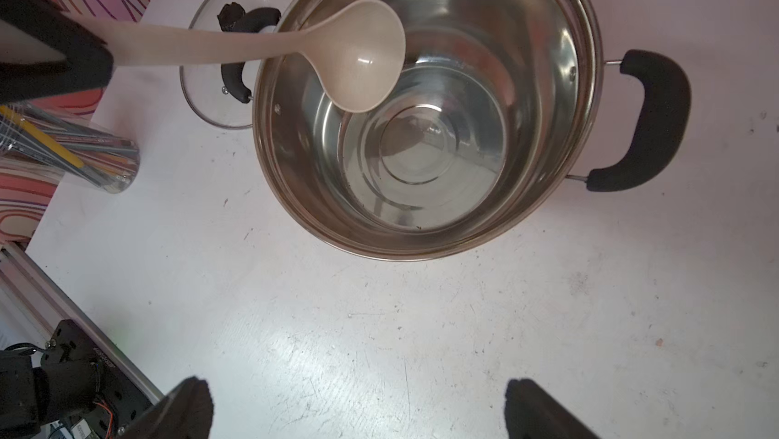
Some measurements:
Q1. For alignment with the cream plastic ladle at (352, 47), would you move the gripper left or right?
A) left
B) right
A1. A

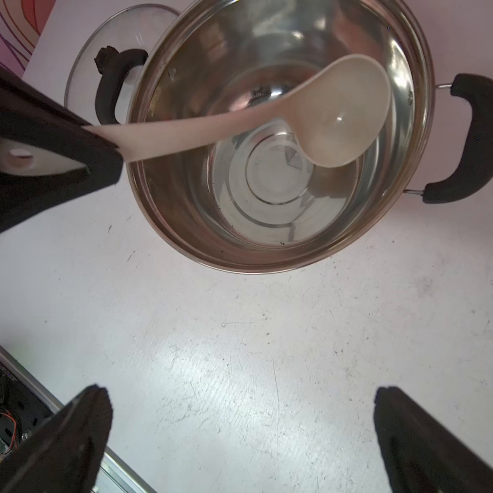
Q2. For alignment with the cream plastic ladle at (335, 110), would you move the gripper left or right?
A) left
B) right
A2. B

